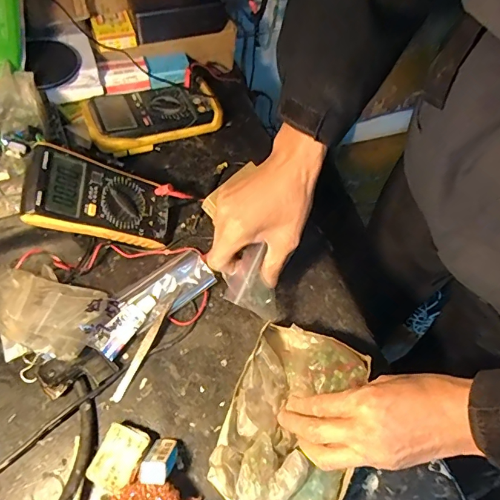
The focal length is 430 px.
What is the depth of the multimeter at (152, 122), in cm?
63.9
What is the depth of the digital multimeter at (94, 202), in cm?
50.6
